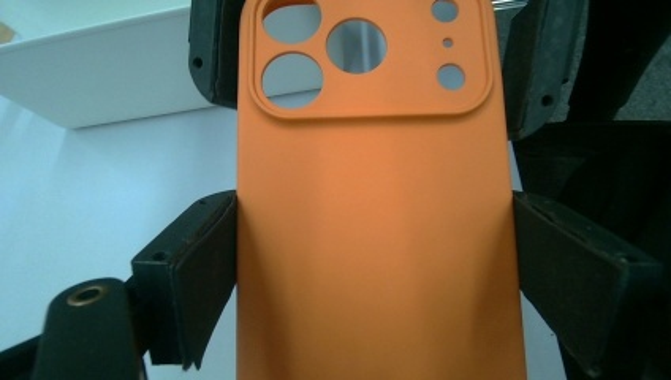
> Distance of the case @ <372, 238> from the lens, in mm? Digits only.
83
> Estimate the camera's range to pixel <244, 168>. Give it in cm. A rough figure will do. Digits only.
9
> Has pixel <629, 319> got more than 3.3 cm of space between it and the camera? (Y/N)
Y
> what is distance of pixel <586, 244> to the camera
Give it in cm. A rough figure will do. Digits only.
6
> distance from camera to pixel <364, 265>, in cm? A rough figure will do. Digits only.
8
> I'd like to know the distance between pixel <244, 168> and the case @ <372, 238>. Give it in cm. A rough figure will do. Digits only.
4
